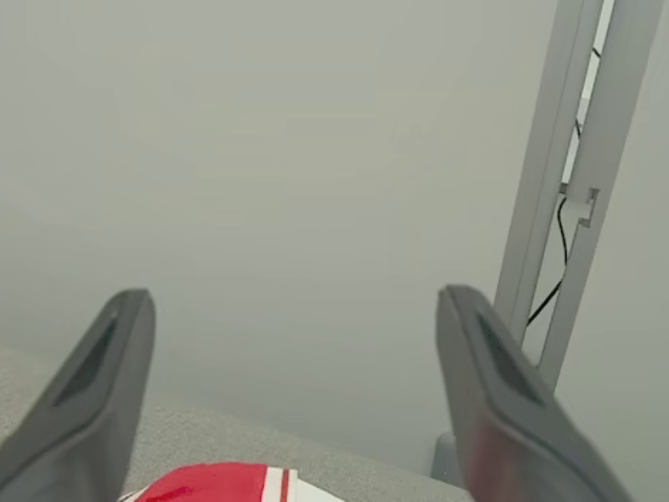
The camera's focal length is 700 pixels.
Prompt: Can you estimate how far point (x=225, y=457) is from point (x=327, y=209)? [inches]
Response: 12 inches

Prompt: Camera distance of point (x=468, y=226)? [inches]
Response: 25 inches

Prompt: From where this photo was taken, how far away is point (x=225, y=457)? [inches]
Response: 16 inches

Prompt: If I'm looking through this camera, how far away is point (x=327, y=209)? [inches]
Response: 26 inches

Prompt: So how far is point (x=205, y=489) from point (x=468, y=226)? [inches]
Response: 15 inches

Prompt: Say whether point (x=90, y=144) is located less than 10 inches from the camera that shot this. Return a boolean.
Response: false

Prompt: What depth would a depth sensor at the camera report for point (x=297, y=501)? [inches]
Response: 14 inches

